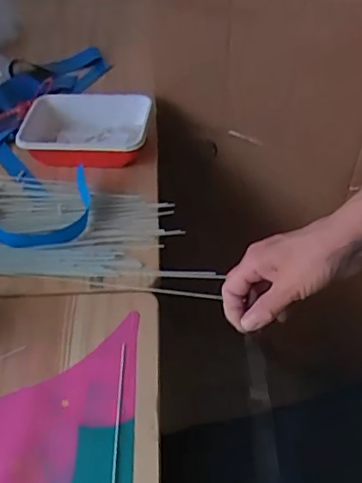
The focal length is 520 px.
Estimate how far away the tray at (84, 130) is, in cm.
69.0
